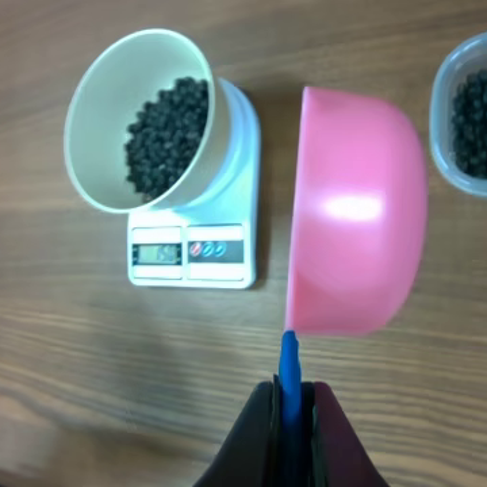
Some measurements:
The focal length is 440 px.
[request] If I want the fingers aimed exactly at the pink scoop, how do I shift them without going forward in centimetres? Just the number. Count left and up as positive.
[reply] (-1.4, +4.0)
[request] Which way is the scale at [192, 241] from the gripper, left or right?
[reply] left
[request] fingertips—the display at [161, 254] distance in centimetres? Just the number.
[reply] 39.2
[request] What distance is the pink scoop from the camera at in centimetres? Just the number.
[reply] 9.3
[request] Determine the axial distance between the fingertips and the scale. In centimetres, please. Just the number.
[reply] 33.2
